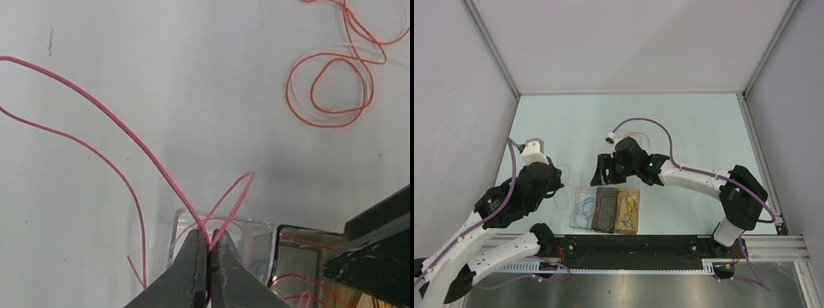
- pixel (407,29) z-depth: 499 mm.
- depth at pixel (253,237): 378 mm.
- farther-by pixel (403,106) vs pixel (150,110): 65 mm.
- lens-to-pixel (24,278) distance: 354 mm.
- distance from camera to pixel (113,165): 391 mm.
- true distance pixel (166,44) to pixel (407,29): 274 mm.
